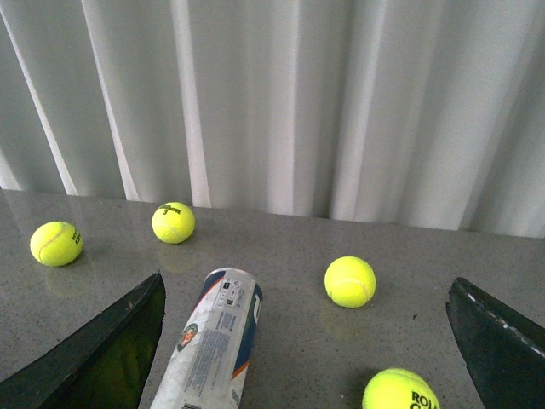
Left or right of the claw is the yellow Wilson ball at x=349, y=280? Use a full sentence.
To reach the yellow Wilson ball at x=349, y=280, the hand has to go right.

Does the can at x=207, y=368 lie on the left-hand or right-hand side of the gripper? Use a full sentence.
To reach the can at x=207, y=368, the hand has to go left.

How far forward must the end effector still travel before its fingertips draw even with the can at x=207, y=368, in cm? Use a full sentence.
The approach-axis offset between the TCP and the can at x=207, y=368 is 11.3 cm.

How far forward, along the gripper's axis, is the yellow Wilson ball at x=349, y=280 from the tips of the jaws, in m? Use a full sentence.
The remaining forward travel before the fingers are even with the yellow Wilson ball at x=349, y=280 is 0.249 m.

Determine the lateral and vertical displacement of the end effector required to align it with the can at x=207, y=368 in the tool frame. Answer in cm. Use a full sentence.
It's 6.7 cm left and 20.4 cm down in the gripper's frame.

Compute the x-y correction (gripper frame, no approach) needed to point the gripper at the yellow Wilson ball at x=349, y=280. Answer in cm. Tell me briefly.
Move the gripper 8.8 cm right and 22.3 cm down.

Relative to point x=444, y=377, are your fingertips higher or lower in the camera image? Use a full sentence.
In the camera image, the fingertips appear higher than point x=444, y=377.

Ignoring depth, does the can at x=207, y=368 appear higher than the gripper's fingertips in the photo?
No.

